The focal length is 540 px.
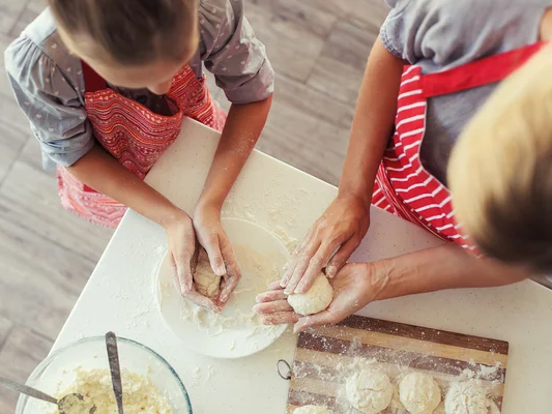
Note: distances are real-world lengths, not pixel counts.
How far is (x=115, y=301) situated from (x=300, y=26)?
132 centimetres

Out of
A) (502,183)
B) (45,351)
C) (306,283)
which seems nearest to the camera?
(502,183)

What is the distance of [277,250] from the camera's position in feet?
3.38

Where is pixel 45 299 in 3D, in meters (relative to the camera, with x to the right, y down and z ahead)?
(-0.75, 0.30, 1.71)

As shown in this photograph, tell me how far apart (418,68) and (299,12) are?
115cm

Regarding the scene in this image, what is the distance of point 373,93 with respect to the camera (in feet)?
3.48

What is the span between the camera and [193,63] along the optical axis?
0.97 metres

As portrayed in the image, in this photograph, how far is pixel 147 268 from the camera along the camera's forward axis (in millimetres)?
1013

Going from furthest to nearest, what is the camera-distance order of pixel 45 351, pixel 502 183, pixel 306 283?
pixel 45 351 > pixel 306 283 > pixel 502 183

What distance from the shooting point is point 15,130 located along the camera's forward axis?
181 cm

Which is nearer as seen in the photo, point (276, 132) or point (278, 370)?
point (278, 370)

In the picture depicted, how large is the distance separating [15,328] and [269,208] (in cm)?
110

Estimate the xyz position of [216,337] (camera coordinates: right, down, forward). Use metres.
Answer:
(-0.11, 0.24, 0.98)

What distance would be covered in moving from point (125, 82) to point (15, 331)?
127 centimetres

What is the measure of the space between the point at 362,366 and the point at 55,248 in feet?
3.84

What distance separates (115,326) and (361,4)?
151cm

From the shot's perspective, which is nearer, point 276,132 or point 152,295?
point 152,295

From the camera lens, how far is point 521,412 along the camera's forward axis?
101 cm

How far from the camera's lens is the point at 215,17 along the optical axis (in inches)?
34.6

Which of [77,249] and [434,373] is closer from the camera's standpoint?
[434,373]

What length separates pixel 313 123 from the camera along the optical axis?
1.89 meters

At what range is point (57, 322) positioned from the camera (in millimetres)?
1698

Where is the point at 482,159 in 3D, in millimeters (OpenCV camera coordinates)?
(218, -50, 572)
